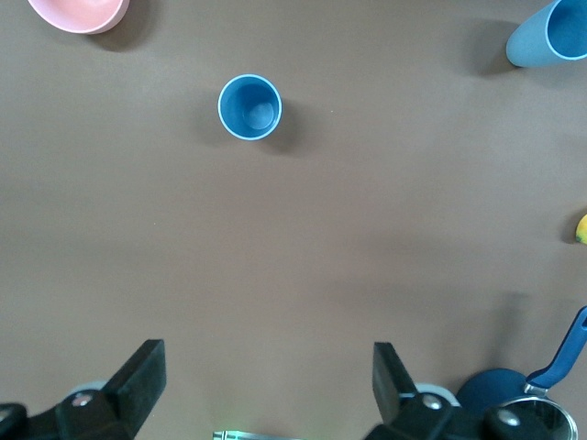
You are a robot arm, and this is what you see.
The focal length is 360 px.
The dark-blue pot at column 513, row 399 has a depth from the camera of 0.565 metres.
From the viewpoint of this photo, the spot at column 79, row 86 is 0.533 metres away.
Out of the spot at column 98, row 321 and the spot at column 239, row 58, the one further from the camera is the spot at column 98, row 321.
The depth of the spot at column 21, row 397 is 0.665 metres.
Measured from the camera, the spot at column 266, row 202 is 0.576 metres away.
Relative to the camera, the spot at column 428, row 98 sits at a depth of 0.538 metres.
